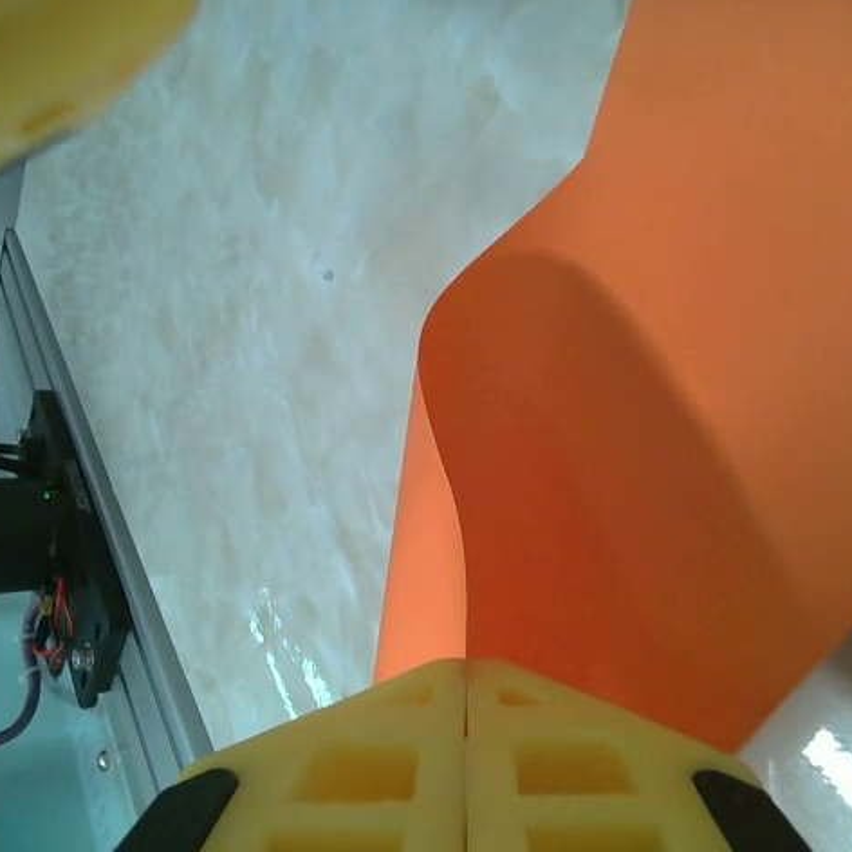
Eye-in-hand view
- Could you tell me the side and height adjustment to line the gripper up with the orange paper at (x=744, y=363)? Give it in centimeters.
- Right by 4.3 cm; up by 3.3 cm
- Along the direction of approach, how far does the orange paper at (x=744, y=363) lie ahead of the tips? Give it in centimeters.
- 3.6 cm
